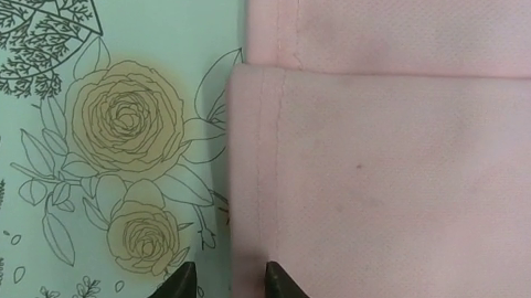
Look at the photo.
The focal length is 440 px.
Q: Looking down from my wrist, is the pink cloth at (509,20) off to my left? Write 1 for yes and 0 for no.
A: 0
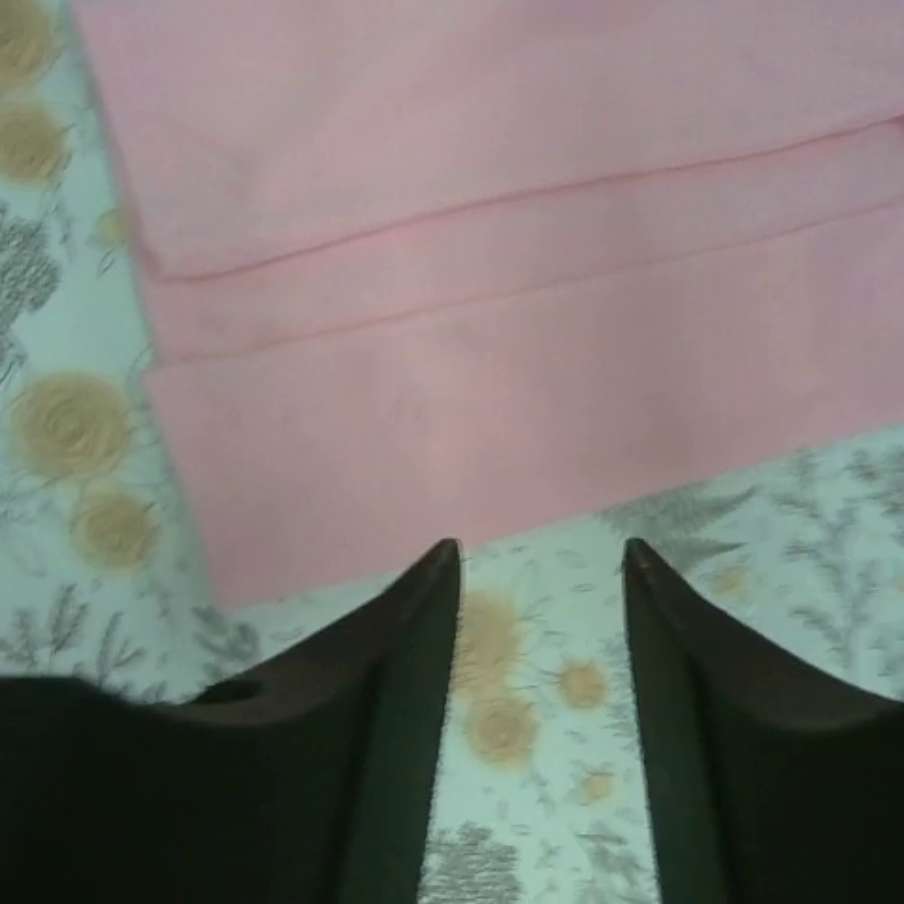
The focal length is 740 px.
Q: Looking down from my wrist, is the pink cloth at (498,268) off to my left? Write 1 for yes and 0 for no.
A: 1
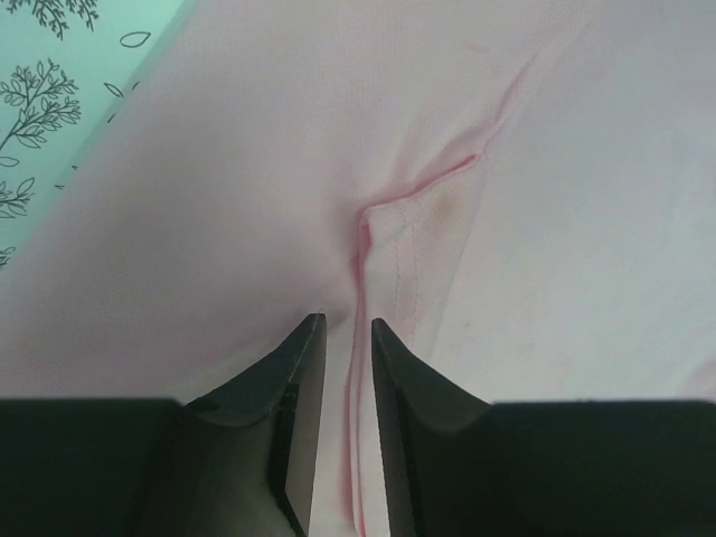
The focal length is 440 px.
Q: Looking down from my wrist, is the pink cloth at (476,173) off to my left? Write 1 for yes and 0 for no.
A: 0
